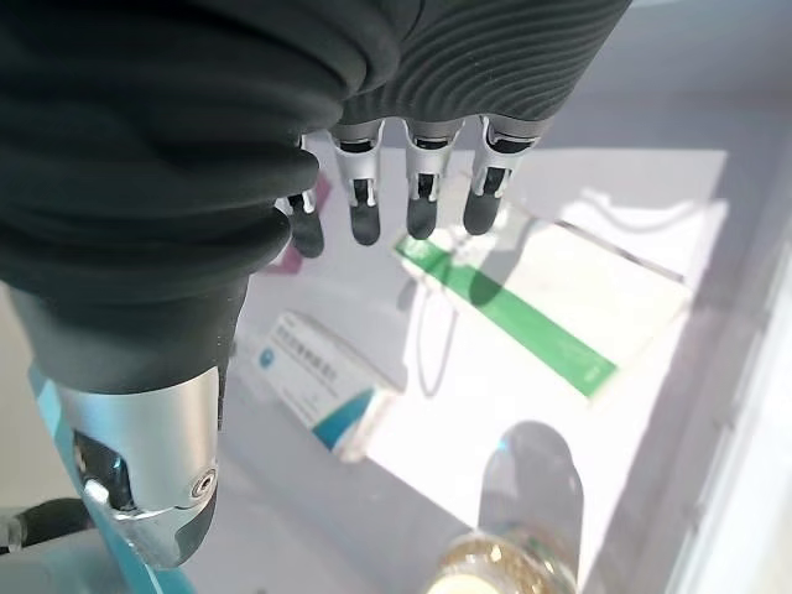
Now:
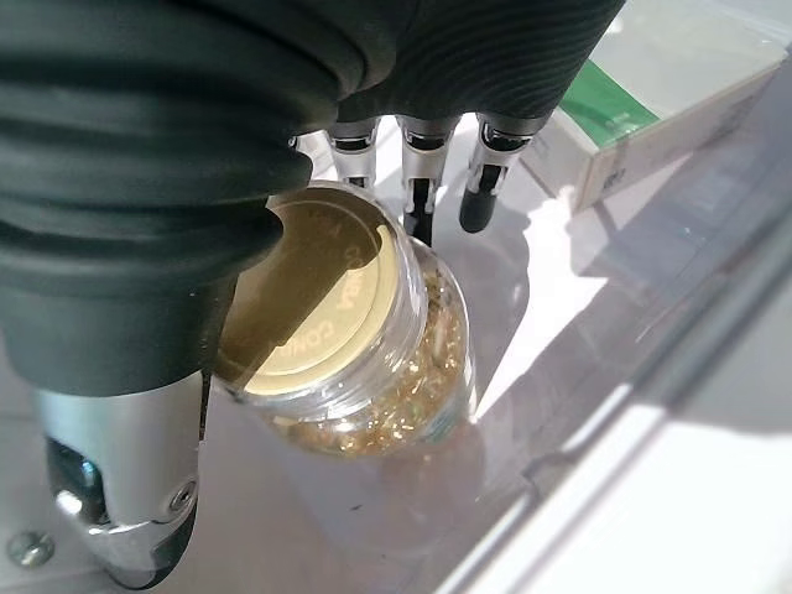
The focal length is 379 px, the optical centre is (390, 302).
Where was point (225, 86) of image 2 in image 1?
on the gripper
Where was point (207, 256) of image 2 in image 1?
on the gripper
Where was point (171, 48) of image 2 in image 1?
on the gripper
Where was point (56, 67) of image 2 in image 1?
on the gripper
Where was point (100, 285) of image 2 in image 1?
on the gripper
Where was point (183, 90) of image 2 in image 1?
on the gripper
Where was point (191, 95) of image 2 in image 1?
on the gripper
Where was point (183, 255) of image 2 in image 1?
on the gripper
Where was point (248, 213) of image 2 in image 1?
on the gripper
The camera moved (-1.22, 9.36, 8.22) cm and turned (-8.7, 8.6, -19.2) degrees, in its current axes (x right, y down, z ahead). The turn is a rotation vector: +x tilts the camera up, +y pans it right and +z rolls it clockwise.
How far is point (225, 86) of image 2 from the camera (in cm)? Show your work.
In image 1: it moves with the camera, so can't triangulate
Depth by eye ≈ 4.2 cm
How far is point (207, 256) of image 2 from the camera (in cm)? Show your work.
In image 1: it moves with the camera, so can't triangulate
Depth by eye ≈ 5.1 cm
